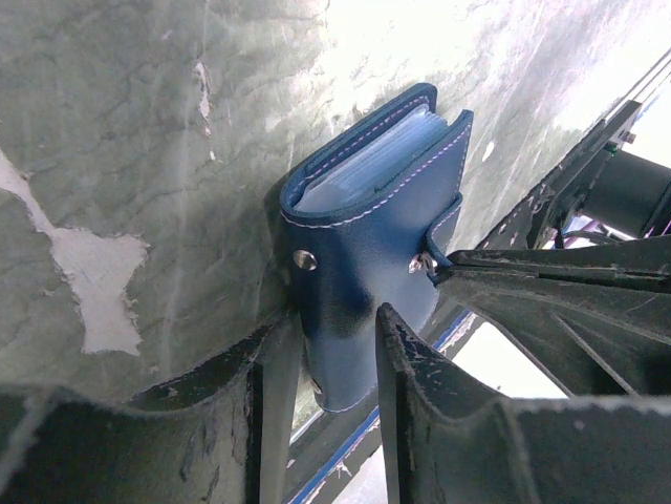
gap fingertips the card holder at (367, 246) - 3.2 cm
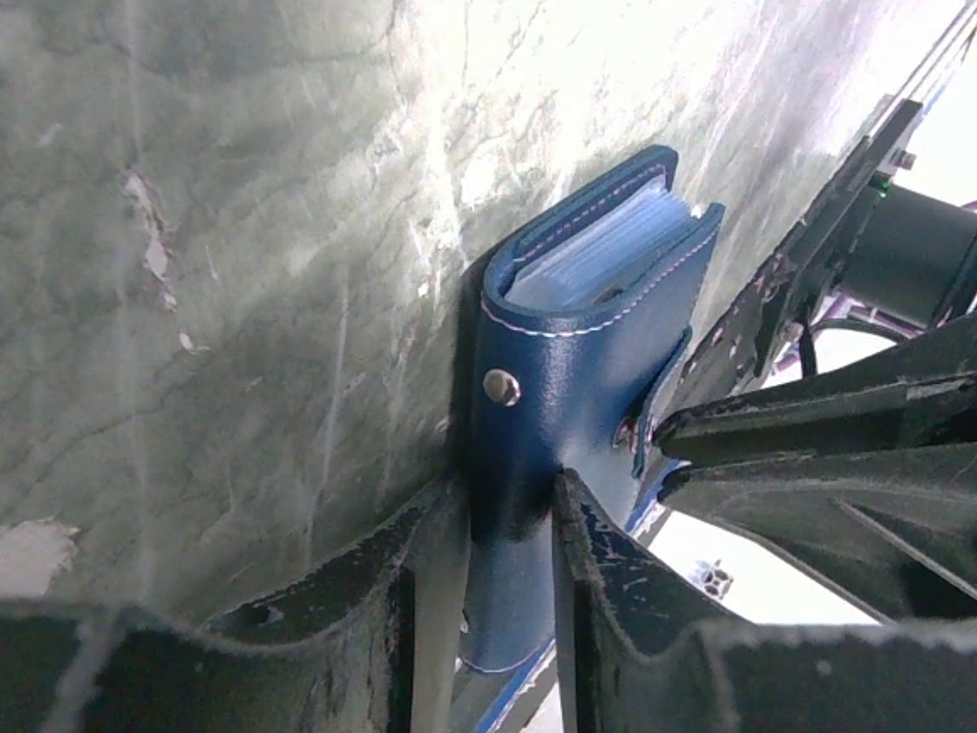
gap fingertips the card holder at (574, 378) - 3.4 cm
